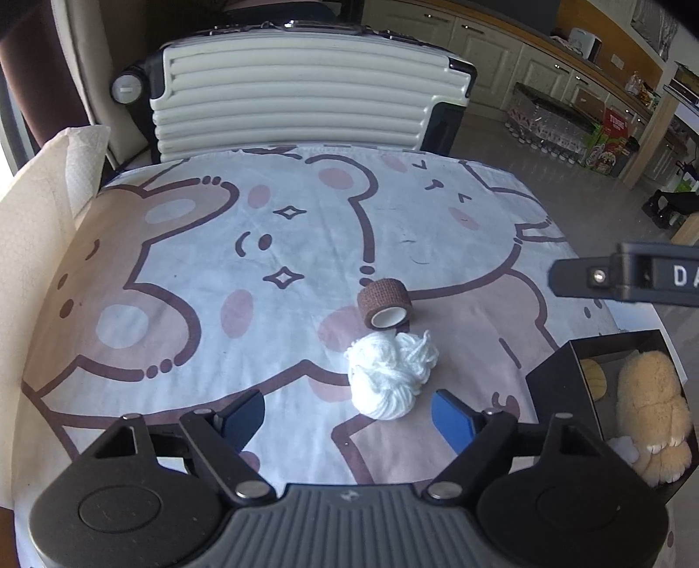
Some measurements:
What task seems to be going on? The gripper seems to be reaching to pick up the white yarn bundle.
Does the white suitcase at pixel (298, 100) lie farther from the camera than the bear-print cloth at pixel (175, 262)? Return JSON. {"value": true}
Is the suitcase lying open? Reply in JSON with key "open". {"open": false}
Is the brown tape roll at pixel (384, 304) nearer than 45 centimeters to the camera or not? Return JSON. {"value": true}
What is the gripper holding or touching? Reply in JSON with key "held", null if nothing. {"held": null}
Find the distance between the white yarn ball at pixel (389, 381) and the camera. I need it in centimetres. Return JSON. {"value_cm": 21.9}
